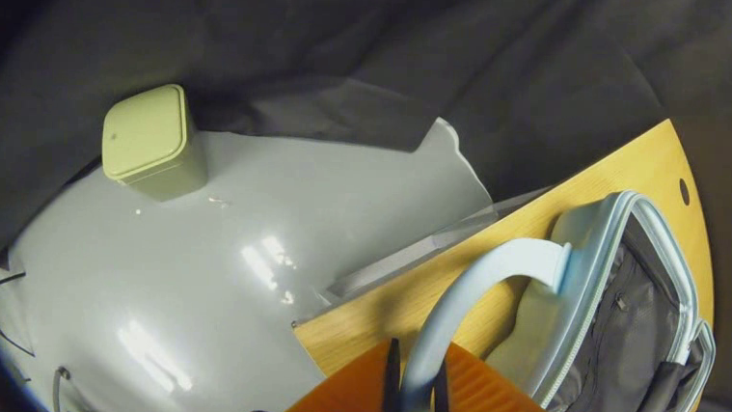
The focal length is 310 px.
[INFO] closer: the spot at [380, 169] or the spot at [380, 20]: the spot at [380, 20]
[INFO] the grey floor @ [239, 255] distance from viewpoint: 77.3 centimeters
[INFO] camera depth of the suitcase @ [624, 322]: 16.4 centimeters
